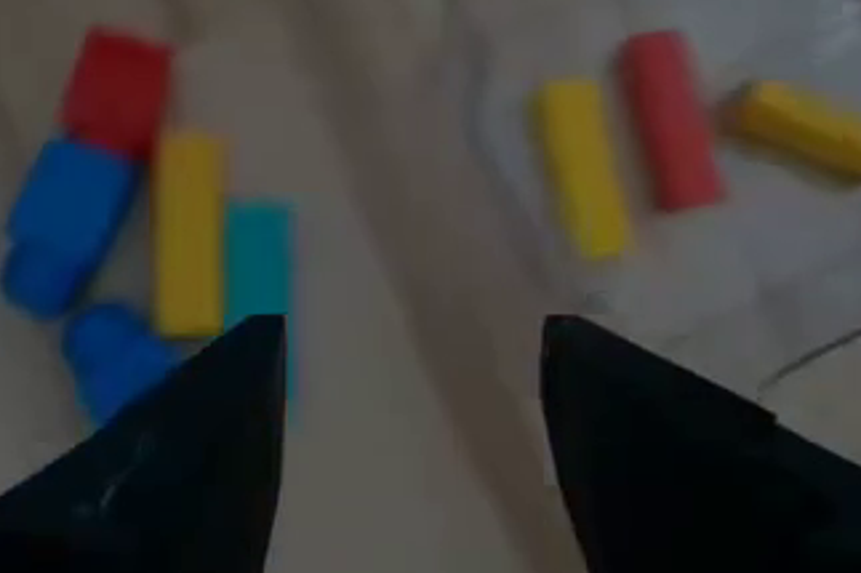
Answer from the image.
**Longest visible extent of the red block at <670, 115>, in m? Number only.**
0.077

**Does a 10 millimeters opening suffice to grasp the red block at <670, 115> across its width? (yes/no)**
No.

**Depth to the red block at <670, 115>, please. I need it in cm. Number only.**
35.6

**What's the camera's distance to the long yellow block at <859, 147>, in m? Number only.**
0.356

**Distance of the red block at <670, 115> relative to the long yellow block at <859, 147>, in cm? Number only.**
8.0

